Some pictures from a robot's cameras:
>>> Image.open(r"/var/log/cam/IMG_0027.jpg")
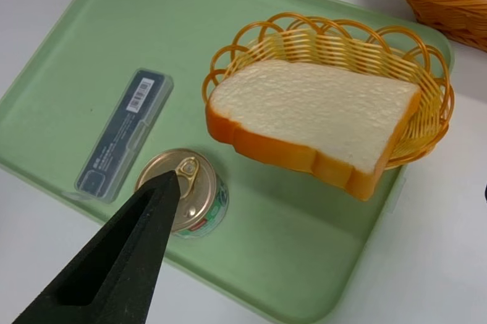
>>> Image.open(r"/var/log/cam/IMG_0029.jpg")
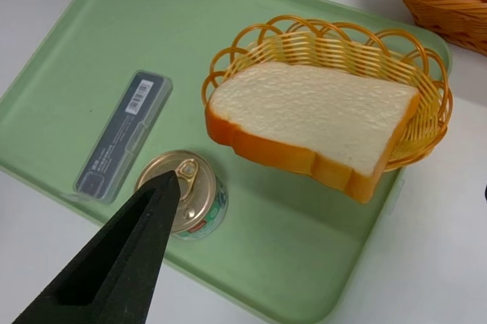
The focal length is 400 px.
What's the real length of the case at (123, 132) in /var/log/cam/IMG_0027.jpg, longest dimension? Judging from the image, the case at (123, 132) in /var/log/cam/IMG_0027.jpg is about 12.8 cm long.
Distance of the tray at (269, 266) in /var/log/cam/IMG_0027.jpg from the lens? The tray at (269, 266) in /var/log/cam/IMG_0027.jpg sits 30.7 cm from the camera.
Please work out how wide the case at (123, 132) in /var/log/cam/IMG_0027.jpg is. From the image, the width of the case at (123, 132) in /var/log/cam/IMG_0027.jpg is estimated at 3.7 cm.
